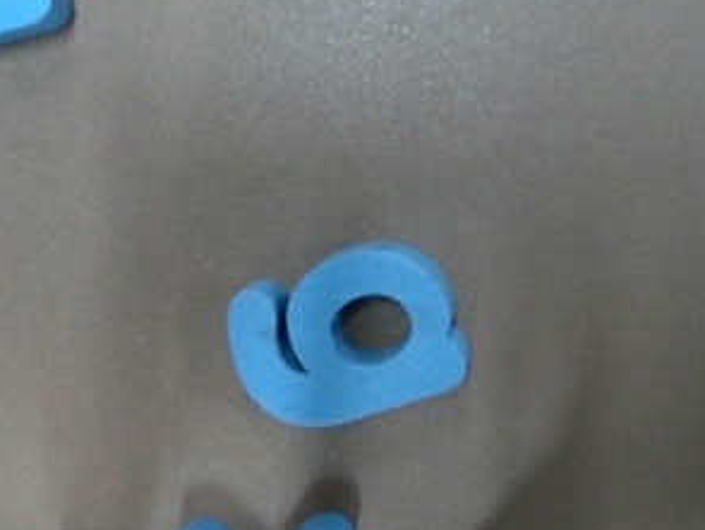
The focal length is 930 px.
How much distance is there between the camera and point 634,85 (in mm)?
130

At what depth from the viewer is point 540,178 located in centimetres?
13.4

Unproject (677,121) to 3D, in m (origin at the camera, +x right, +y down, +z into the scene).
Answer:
(0.046, -0.020, 0.130)

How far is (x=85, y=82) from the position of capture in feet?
0.460

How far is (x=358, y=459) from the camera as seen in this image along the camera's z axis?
0.469 feet

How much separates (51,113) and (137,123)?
0.55 inches

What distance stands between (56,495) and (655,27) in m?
0.116

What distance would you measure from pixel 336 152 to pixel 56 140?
1.72 inches

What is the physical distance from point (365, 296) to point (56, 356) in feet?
0.166

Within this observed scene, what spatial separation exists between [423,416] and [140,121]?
62mm

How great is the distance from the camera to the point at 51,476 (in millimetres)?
150

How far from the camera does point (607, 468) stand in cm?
13.8

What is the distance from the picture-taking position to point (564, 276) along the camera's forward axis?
135mm

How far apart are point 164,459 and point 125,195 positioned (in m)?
0.042

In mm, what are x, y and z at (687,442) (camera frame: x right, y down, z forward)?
(49, 26, 136)

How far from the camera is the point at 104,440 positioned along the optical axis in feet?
0.485

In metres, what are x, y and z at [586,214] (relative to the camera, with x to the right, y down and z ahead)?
(0.034, -0.007, 0.134)

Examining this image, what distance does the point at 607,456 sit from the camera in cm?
13.8
